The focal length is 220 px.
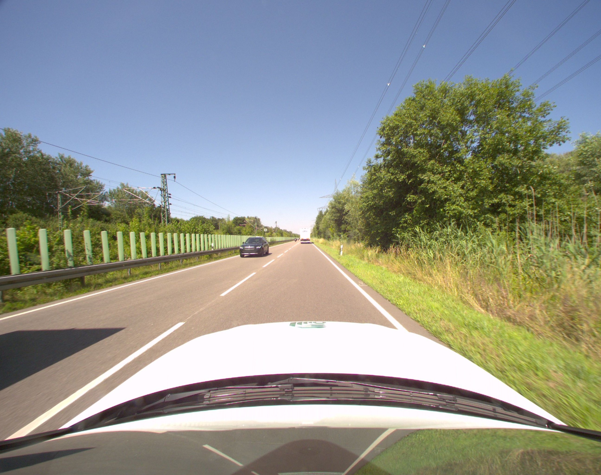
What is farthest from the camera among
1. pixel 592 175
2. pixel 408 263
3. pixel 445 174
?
pixel 592 175

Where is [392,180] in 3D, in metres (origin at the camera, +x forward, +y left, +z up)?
(12.22, -4.77, 2.97)

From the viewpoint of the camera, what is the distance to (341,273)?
9.34 m

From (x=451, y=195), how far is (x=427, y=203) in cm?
420

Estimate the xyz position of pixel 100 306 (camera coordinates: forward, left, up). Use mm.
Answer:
(5305, 4830, -1636)

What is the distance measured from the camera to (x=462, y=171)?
9.74 metres

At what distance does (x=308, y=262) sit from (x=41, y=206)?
11.3m

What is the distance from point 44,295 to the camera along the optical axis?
10.8ft

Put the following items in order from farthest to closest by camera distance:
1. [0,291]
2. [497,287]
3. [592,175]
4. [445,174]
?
[592,175] → [445,174] → [497,287] → [0,291]

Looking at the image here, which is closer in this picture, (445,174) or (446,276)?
(446,276)

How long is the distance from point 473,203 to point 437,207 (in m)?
2.55

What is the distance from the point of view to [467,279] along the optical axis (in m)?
5.66

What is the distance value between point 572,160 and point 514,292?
16.8 m

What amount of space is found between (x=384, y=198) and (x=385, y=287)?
9.25 meters

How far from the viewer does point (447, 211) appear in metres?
10.3

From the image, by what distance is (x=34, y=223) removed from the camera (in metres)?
3.22

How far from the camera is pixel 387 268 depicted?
10.5 metres

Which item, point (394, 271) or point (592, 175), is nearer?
point (394, 271)

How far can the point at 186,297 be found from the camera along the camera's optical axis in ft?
19.7

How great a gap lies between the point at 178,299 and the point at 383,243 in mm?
15143

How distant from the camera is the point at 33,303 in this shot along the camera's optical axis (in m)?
3.18

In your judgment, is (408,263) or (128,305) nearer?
(128,305)

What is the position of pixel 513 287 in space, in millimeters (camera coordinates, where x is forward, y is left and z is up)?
(5330, -4956, -1189)
